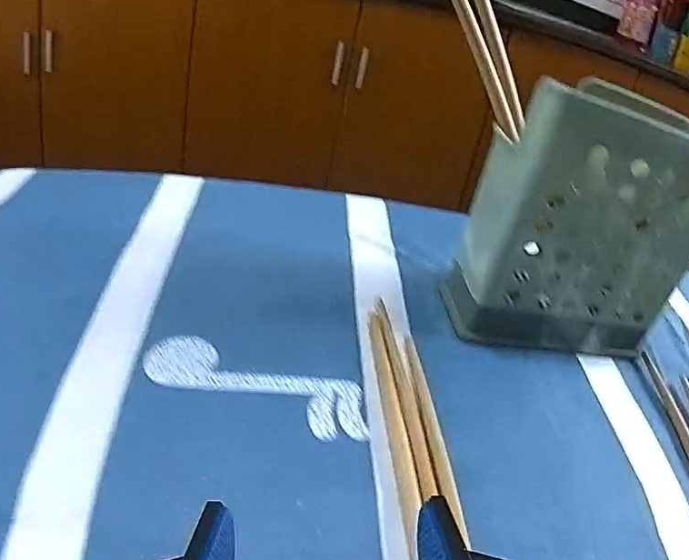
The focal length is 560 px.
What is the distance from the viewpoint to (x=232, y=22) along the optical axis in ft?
3.98

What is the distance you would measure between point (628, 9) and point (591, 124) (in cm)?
201.6

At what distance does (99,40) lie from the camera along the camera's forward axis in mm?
1174

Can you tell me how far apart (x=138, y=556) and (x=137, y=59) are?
1.31m

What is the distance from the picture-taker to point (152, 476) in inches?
7.39

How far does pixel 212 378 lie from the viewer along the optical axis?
237 mm

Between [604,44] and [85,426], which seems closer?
[85,426]

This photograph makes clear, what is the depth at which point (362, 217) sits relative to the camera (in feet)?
1.28

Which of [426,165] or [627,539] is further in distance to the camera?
[426,165]

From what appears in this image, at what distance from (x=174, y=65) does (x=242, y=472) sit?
49.70 inches

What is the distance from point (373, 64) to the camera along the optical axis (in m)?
1.32

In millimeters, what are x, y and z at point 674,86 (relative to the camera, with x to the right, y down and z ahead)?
(968, -614, 1398)

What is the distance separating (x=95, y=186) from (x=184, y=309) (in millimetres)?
154

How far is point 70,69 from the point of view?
3.929ft

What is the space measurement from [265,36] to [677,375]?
119.5cm

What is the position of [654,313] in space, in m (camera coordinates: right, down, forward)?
(0.186, 0.013, 0.302)

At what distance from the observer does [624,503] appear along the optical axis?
21.9 cm

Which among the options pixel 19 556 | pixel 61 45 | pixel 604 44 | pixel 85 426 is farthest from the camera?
pixel 604 44

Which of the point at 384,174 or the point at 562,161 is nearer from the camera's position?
the point at 562,161

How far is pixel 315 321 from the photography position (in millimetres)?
285

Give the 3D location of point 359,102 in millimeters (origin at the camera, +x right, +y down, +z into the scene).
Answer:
(39, -450, 1368)

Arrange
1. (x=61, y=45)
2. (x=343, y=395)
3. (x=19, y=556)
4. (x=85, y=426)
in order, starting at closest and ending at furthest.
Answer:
1. (x=19, y=556)
2. (x=85, y=426)
3. (x=343, y=395)
4. (x=61, y=45)

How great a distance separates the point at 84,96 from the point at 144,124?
6.84 inches
